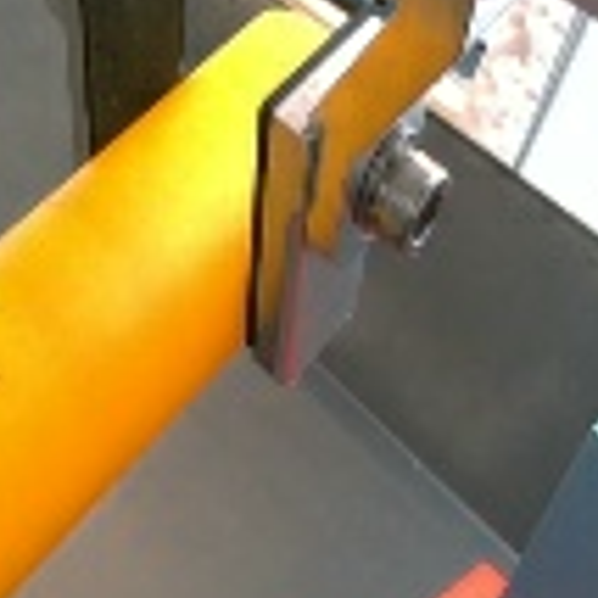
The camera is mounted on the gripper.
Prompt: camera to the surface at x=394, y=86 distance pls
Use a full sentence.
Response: Along the camera's viewing axis, the surface at x=394, y=86 is 11.2 cm out.

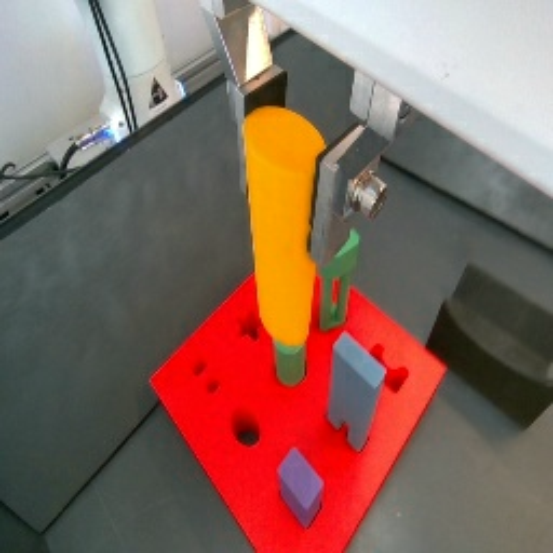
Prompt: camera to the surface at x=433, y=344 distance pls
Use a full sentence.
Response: Along the camera's viewing axis, the surface at x=433, y=344 is 41.1 cm out.

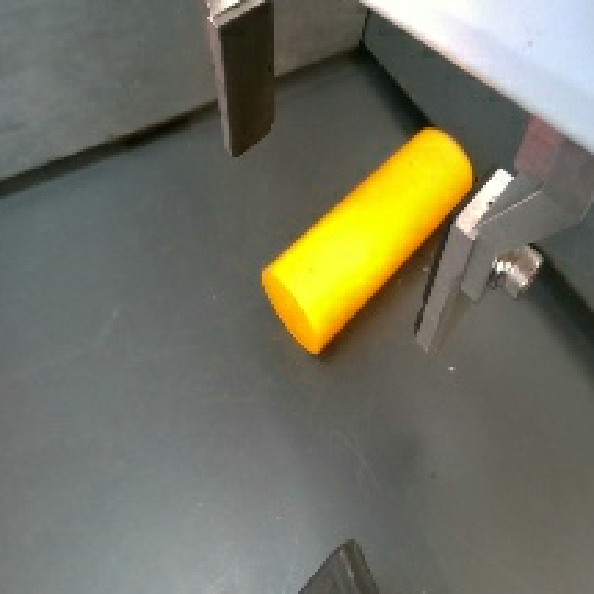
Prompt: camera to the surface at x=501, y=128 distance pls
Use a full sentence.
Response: Along the camera's viewing axis, the surface at x=501, y=128 is 20.0 cm out.

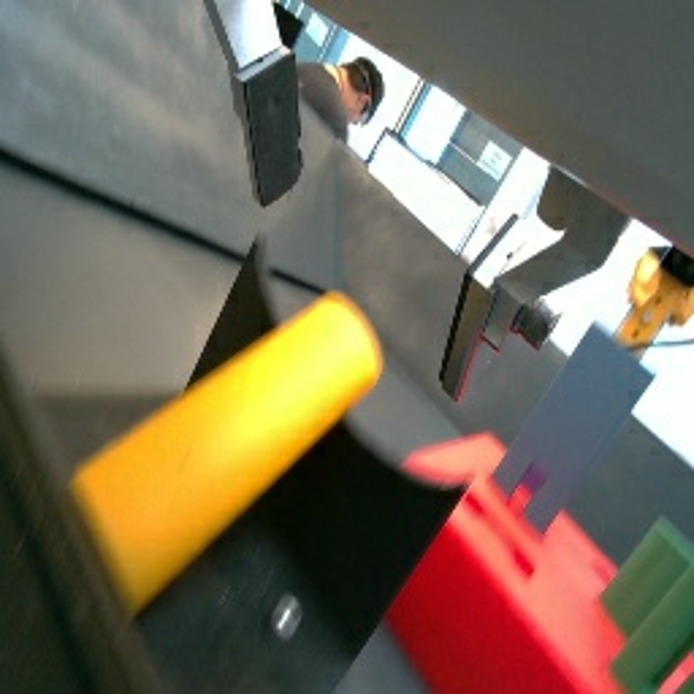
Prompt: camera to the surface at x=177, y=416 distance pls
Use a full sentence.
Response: Along the camera's viewing axis, the surface at x=177, y=416 is 12.5 cm out.

